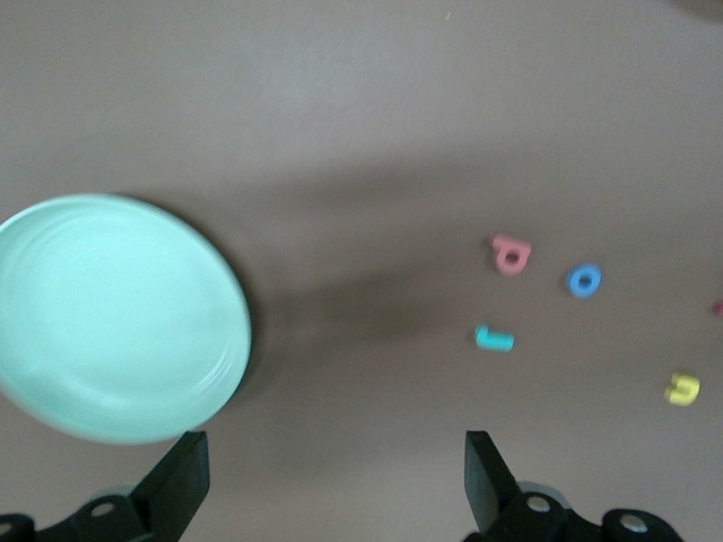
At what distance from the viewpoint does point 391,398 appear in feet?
1.25

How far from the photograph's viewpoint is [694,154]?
32.9 centimetres

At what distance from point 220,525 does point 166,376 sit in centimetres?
16.9

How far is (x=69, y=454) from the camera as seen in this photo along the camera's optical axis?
1.252 ft

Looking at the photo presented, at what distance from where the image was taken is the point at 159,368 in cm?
35.3

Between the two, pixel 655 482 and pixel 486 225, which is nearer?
pixel 486 225

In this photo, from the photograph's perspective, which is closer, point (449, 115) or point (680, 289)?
point (449, 115)

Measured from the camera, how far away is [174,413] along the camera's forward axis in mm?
355

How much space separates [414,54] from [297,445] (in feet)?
1.08

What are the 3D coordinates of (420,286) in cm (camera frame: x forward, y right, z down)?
(35.1, 4.5, 0.8)

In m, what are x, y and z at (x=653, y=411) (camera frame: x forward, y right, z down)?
(0.400, 0.266, 0.125)

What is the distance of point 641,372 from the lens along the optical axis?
386mm

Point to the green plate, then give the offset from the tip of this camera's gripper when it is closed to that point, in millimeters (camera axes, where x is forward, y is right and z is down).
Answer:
[113,316], offset (174, -185, -31)

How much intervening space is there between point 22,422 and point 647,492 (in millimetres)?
582

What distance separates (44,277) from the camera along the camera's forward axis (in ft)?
1.06

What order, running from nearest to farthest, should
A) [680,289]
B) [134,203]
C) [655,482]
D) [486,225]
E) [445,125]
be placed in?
[134,203] < [445,125] < [486,225] < [680,289] < [655,482]

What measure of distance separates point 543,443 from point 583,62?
32.1 cm

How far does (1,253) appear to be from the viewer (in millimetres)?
303
